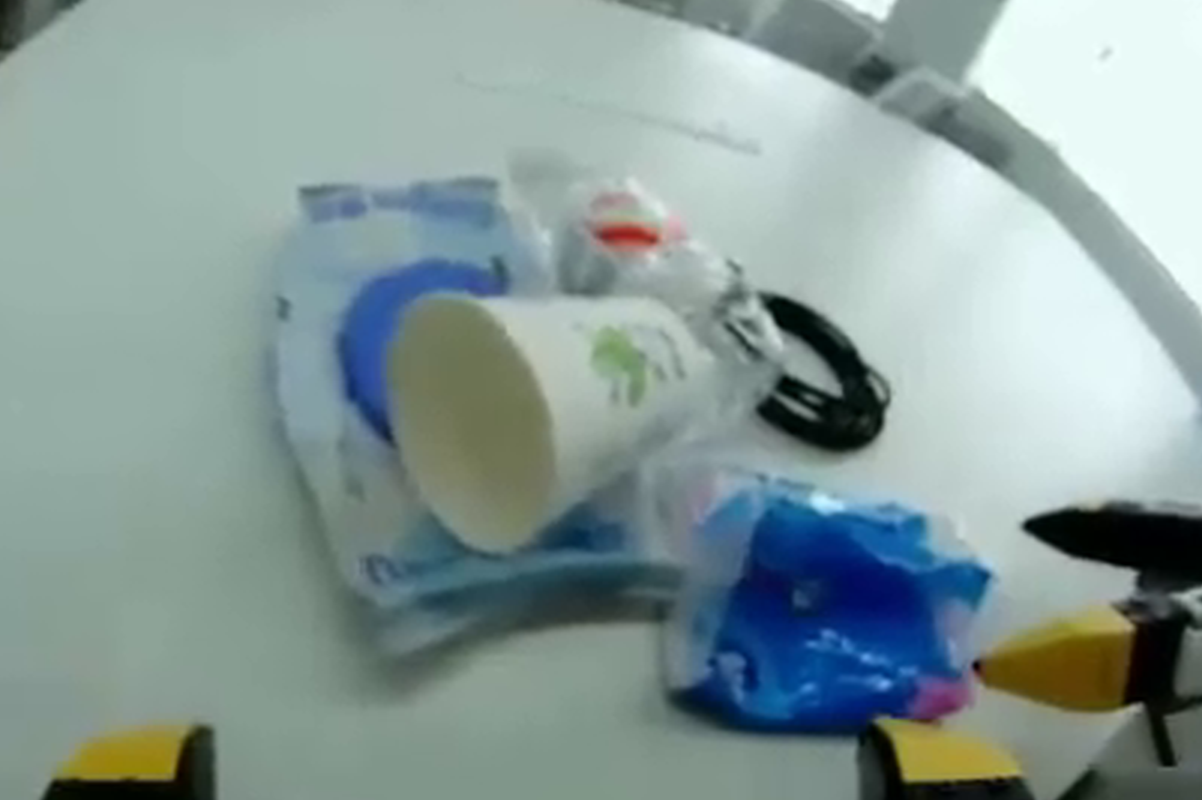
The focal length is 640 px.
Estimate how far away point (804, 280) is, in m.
0.384
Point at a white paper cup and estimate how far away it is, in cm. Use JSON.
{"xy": [523, 402], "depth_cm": 14.9}
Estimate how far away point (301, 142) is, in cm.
32.4
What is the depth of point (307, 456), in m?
0.195
